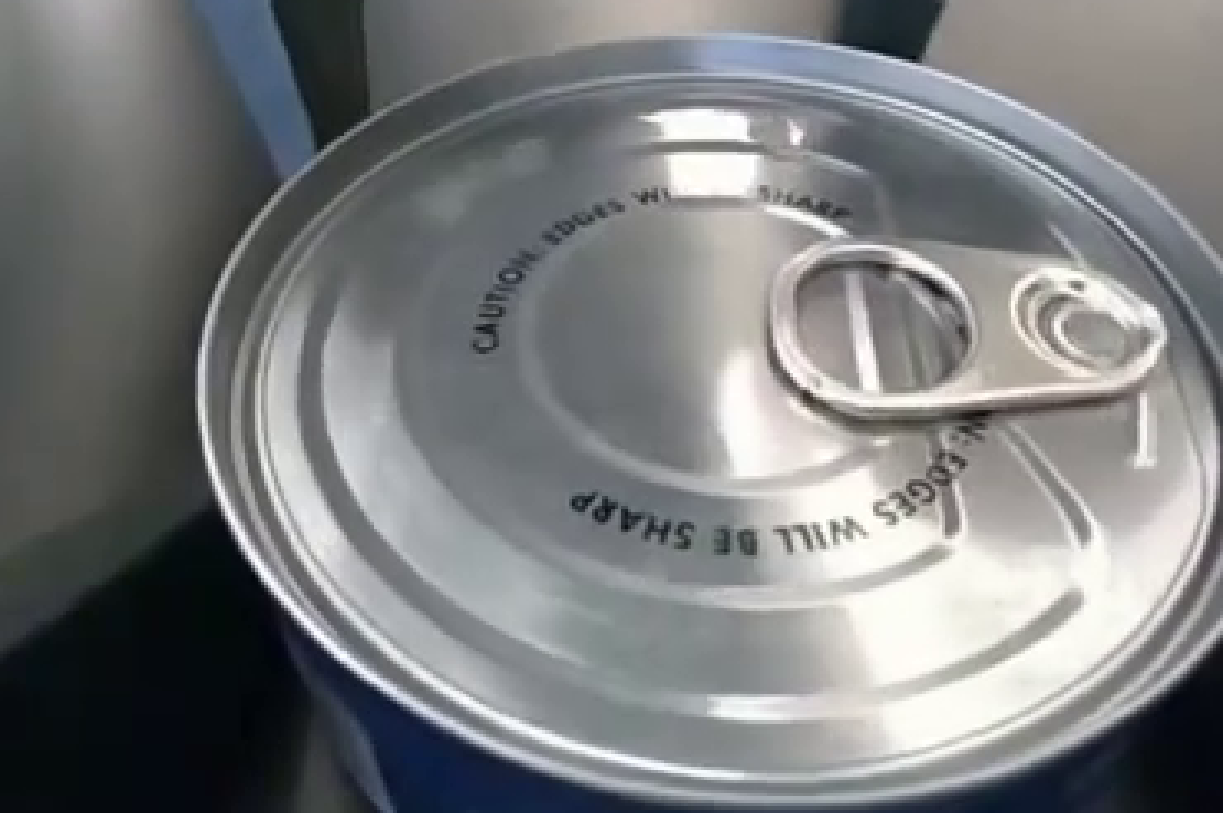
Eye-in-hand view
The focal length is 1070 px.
<question>How far does the silver pull-tab lid extend at its longest? Round it.</question>
<answer>It's about 3 cm long.</answer>
